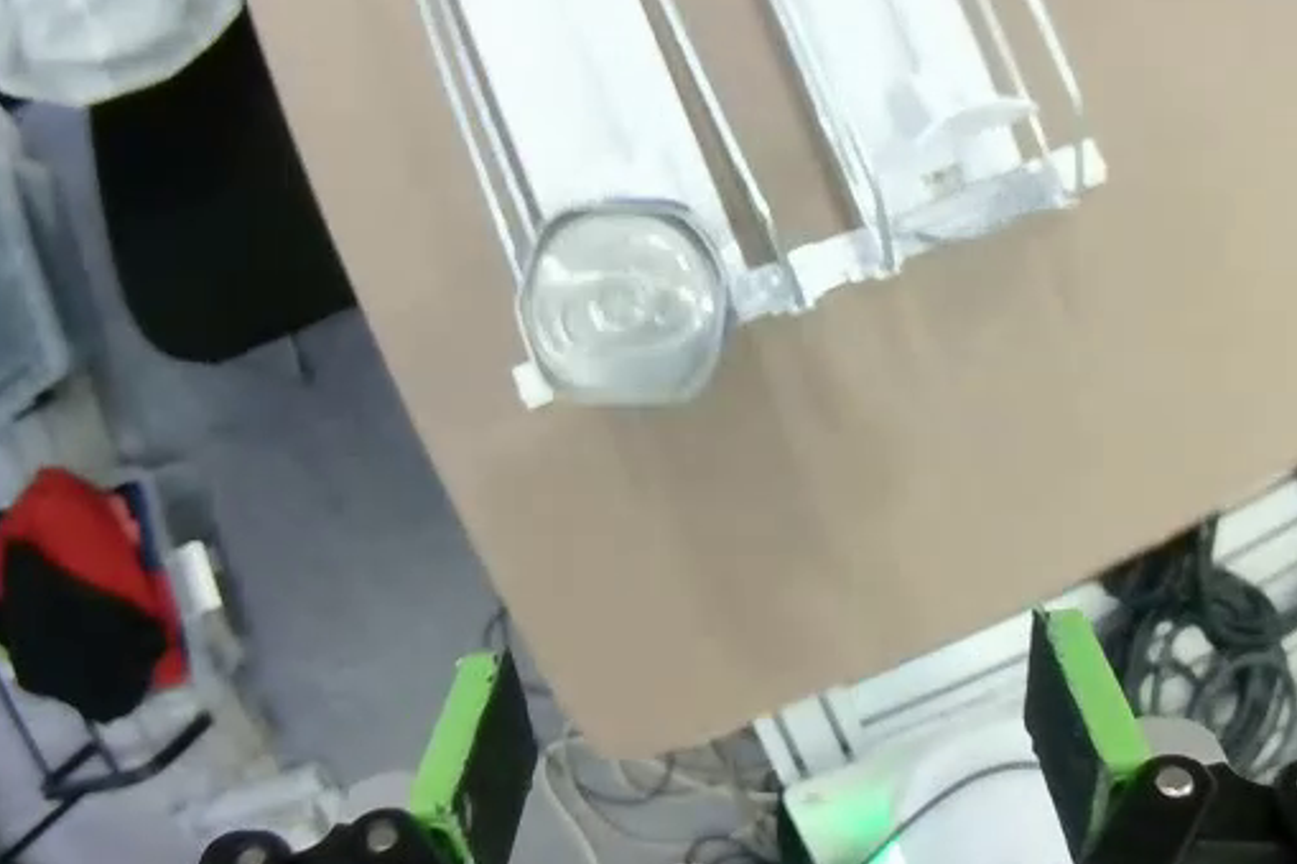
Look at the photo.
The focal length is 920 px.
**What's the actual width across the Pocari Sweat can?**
2.0in

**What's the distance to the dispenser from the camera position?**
13.1in

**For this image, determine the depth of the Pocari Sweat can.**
8.4in

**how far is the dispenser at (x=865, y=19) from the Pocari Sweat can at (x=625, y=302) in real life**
7.3in

